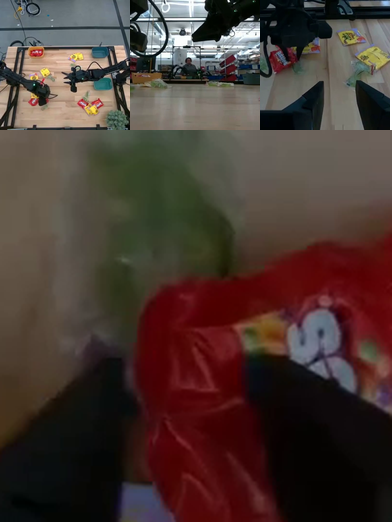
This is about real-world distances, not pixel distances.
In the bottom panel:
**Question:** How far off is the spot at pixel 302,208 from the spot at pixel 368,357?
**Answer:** 30 mm

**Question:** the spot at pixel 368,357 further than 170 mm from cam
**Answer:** nope

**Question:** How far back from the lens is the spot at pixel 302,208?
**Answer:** 116 mm

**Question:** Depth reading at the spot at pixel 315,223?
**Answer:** 118 mm

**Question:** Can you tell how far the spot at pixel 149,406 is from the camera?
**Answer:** 98 mm

